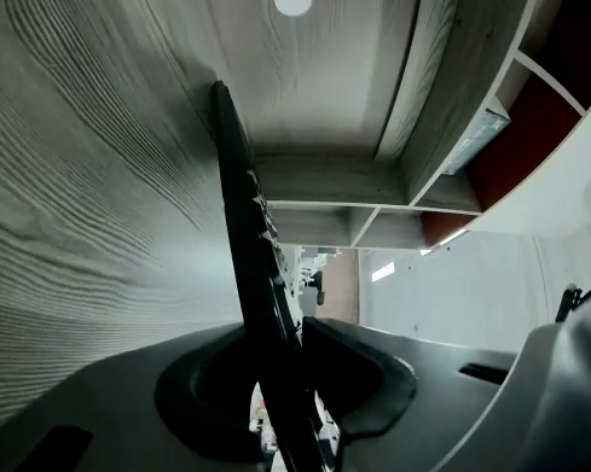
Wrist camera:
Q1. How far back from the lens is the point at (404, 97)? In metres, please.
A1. 0.247 m

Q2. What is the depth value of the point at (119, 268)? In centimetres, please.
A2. 9.7 cm

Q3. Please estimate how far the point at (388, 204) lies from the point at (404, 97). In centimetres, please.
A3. 20.1 cm

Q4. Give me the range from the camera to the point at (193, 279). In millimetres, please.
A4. 201 mm

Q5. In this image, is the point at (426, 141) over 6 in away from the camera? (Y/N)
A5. Y

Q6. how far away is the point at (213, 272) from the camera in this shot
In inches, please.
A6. 9.8 in

